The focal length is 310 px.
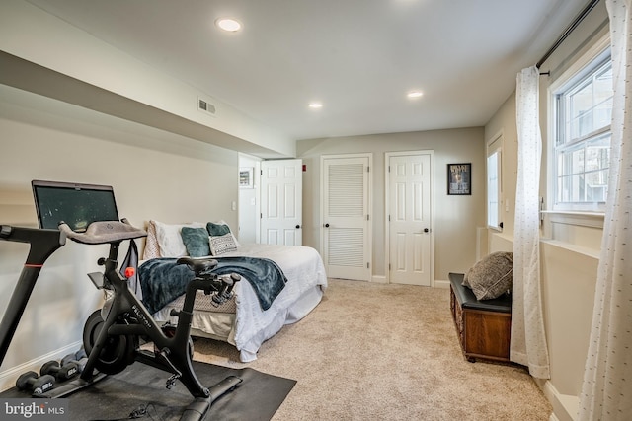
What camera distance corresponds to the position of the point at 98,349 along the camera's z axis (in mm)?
2109

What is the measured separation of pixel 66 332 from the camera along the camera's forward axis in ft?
8.54

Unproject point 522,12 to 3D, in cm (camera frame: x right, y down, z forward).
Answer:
(128, -123, 190)

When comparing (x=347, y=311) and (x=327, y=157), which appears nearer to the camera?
(x=347, y=311)

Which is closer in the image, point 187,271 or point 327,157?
point 187,271

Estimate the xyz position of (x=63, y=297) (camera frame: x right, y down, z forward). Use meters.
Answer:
(-2.12, 0.73, 2.58)

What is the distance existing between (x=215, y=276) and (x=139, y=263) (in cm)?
162

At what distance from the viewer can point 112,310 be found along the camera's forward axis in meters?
2.10

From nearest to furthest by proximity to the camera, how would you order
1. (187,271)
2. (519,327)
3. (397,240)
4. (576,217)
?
(576,217) → (519,327) → (187,271) → (397,240)

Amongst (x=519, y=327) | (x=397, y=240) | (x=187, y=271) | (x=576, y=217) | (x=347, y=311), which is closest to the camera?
(x=576, y=217)

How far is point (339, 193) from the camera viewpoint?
5.37m

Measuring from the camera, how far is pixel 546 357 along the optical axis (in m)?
2.06

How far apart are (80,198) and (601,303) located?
3.23 m

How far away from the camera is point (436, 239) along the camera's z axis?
4.86 metres

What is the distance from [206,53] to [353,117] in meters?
2.25

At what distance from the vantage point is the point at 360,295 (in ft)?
14.4

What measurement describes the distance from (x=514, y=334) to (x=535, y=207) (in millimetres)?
965

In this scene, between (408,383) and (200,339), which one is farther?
(200,339)

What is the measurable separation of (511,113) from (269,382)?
3.49m

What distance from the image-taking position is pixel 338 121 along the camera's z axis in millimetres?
4402

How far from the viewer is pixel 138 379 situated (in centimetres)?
226

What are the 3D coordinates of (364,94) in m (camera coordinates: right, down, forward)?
(0.52, -1.25, 3.30)

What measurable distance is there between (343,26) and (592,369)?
2229mm
